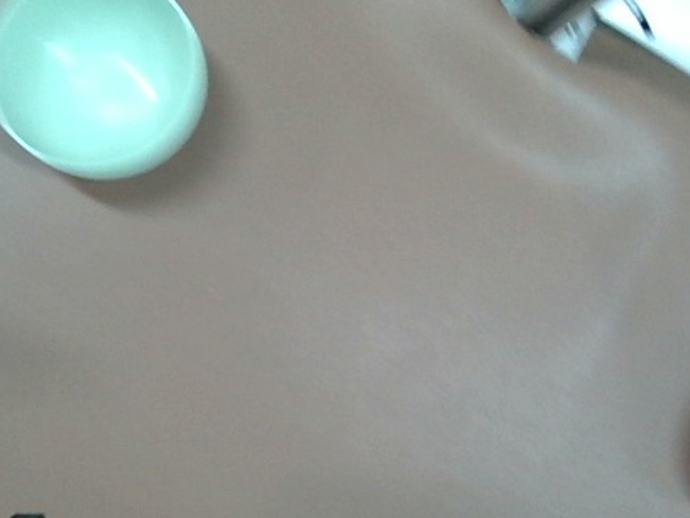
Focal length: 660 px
Checking: how far is the spot at pixel (580, 473) from my camera right now? Use m. Number only. Answer: 0.522
Please report the distance between the lens and the spot at pixel (662, 310). Use m. Number only. Answer: 0.547
What's the depth to the spot at pixel (334, 437)? Use m. Number only. Answer: 0.478
What depth would a depth sensor at the camera report for the spot at pixel (388, 376)? Use m. Number only. Answer: 0.491
For this image, determine the depth of the spot at pixel (675, 121). Use m. Number only. Answer: 0.561
